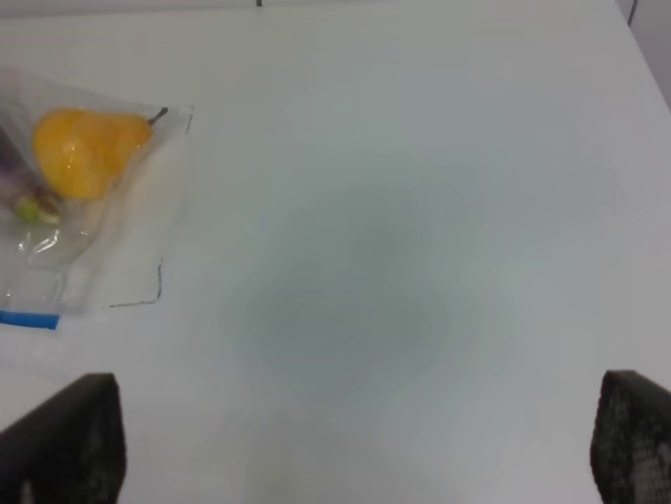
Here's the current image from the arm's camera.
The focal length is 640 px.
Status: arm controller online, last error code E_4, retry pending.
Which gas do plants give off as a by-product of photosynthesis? Oxygen
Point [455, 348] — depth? 16.9 in.
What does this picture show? A mostly bare, pale tabletop seen from a gripper's camera, with a clear plastic bag at the left holding a yellow-orange pear-shaped item and something dark.
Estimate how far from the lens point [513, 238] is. 19.2 in.
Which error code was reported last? E_4
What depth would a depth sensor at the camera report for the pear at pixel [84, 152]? 20.0 in.
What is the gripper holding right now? Nothing that can be seen
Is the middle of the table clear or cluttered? The middle of the table is clear.
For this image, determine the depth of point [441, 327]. 17.3 in.
